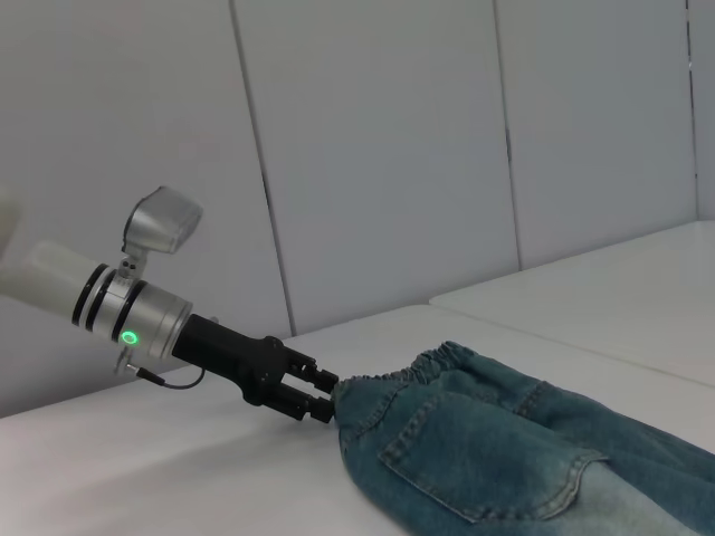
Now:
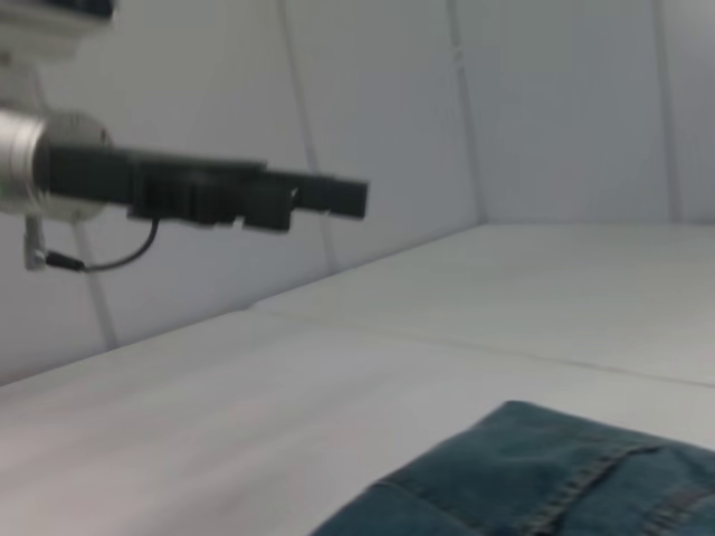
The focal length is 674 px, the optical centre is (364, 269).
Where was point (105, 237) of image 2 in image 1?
[296, 226]
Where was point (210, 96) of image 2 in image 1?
[404, 83]
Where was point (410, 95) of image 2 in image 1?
[623, 76]
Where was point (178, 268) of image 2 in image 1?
[362, 259]
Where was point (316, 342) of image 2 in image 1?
[501, 352]
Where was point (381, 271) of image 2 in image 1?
[575, 272]
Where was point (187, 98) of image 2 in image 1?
[381, 86]
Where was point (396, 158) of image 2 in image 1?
[600, 146]
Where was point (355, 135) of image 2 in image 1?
[556, 122]
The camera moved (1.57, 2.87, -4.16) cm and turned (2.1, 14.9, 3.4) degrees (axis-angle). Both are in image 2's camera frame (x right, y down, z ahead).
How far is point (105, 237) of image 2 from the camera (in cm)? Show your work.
Same point in image 1: (296, 226)
Lens distortion: small
Corrected for the turn = (296, 226) rotated by (-2.1, -14.9, -3.4) degrees = (108, 259)
Shift in y = 259 - 237 = 22 px
Pixels from centre = 259 - 269 = -10 px
Depth = (focal length * move down - pixels from centre * move ahead) / shift = (674 * 2.87 - (-10) * (-4.16)) / 22 = (1934.38 - 41.6) / 22 = 1892.78 / 22 = 86.0 cm
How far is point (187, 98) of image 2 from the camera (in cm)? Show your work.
Same point in image 1: (381, 86)
Lens distortion: small
Corrected for the turn = (381, 86) rotated by (-2.1, -14.9, -3.4) degrees = (193, 112)
Shift in y = 112 - 98 = 14 px
Pixels from centre = 112 - 269 = -157 px
Depth = (focal length * move down - pixels from centre * move ahead) / shift = (674 * 2.87 - (-157) * (-4.16)) / 14 = (1934.38 - 653.12) / 14 = 1281.26 / 14 = 91.5 cm
